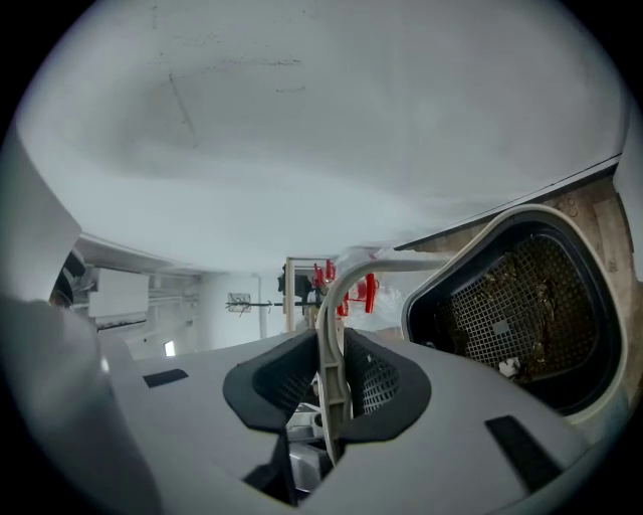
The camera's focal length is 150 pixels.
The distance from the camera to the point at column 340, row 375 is 8.8 centimeters.
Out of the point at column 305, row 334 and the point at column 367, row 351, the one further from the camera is the point at column 305, row 334.
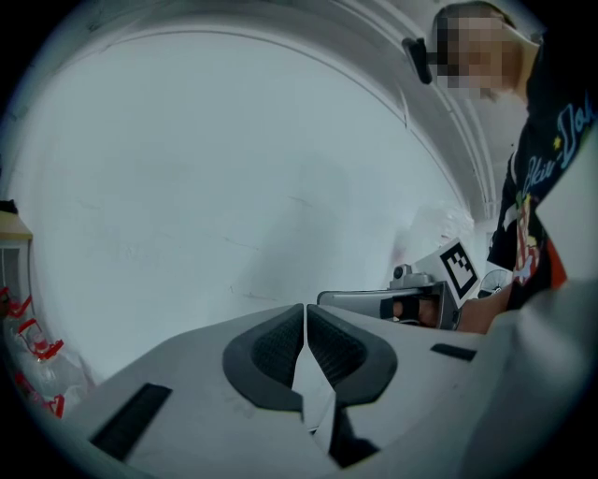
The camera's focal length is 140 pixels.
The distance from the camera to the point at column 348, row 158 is 46.1 centimeters.
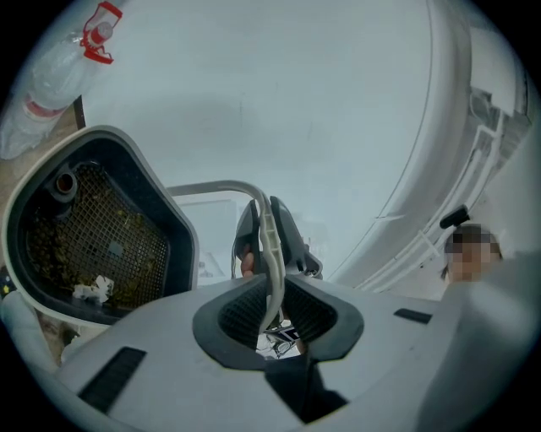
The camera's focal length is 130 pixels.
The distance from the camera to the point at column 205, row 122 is 33.5 centimeters.
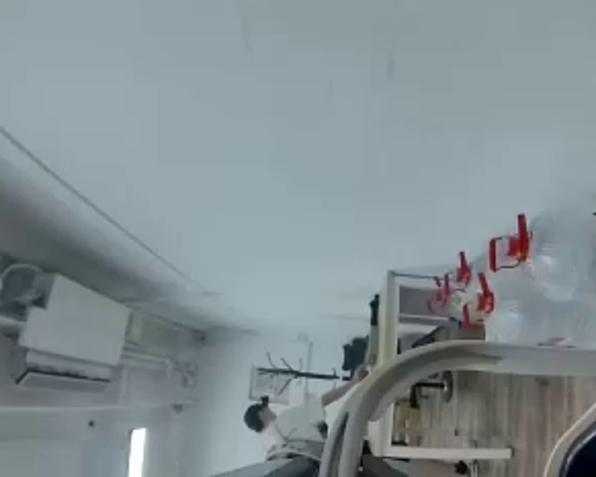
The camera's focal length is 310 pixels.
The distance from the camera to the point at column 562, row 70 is 41.9 centimeters.
